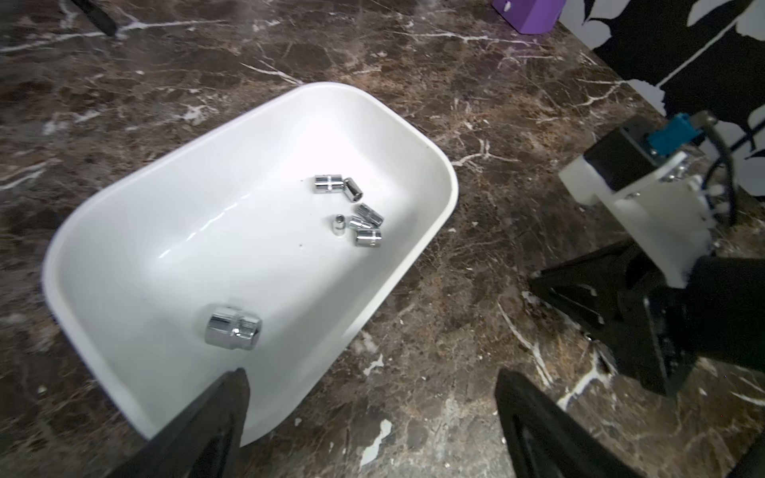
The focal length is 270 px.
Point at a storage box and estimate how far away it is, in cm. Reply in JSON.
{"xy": [165, 231], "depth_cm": 19.9}
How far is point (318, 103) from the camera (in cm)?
24.7
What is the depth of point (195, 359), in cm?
18.0
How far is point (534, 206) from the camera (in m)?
0.31
